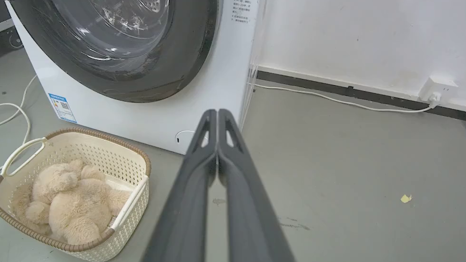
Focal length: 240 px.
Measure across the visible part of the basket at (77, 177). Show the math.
Actual size: about 25.6 cm
Endpoints: (47, 244), (98, 132)
Size in the image = sqrt((98 - 47)^2 + (244 - 132)^2) = 123 px
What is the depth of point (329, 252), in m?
0.536
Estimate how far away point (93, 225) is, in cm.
47.4
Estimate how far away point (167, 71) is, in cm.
47.0
